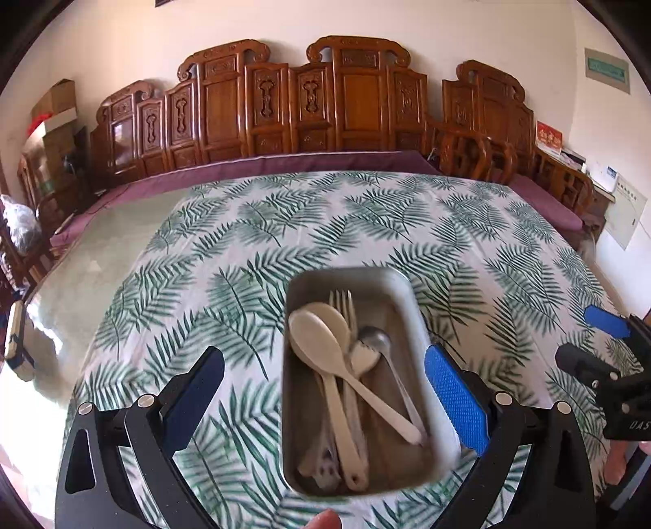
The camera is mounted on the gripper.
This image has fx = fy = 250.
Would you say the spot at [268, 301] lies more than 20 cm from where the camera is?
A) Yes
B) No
A) Yes
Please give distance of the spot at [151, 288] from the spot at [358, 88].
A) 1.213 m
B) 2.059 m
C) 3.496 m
A) 1.213 m
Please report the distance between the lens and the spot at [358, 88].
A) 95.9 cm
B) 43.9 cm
A) 95.9 cm
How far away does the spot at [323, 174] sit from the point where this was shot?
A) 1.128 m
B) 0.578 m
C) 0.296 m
B) 0.578 m
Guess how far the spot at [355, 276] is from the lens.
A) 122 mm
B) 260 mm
B) 260 mm
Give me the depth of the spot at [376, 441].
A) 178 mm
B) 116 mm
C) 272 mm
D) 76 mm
A) 178 mm
